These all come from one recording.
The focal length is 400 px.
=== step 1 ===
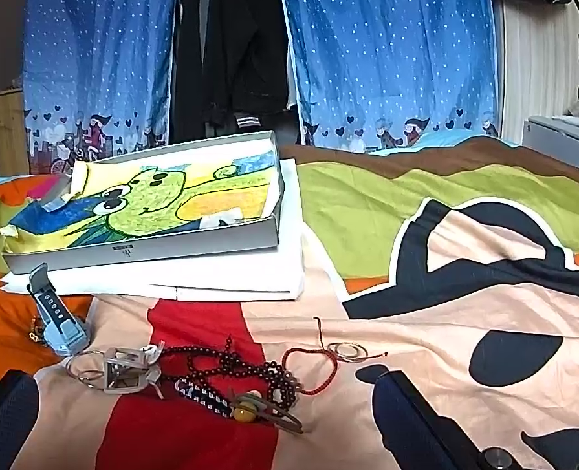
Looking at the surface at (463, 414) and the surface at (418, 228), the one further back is the surface at (418, 228).
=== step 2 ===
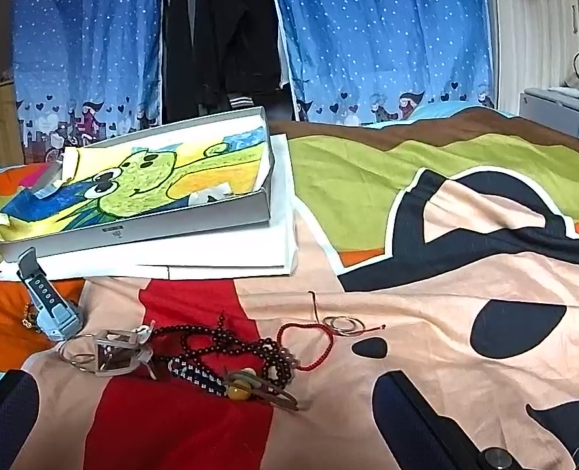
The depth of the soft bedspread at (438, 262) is 0.40m.
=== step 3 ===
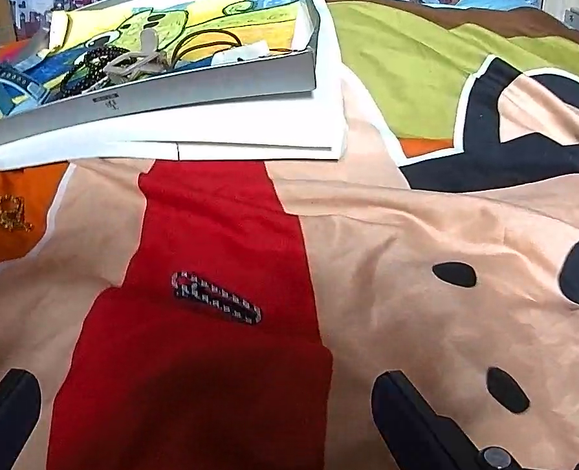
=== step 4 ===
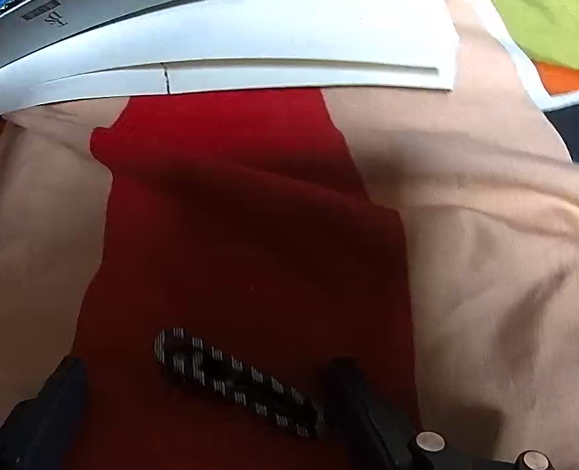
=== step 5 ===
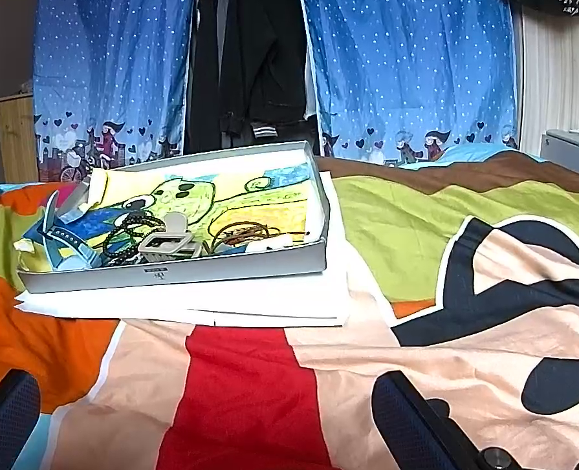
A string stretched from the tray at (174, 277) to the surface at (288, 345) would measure 0.13m.
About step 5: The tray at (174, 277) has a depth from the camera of 0.37m.
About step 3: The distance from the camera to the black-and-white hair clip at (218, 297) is 0.22m.
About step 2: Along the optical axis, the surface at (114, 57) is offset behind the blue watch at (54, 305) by 0.79m.
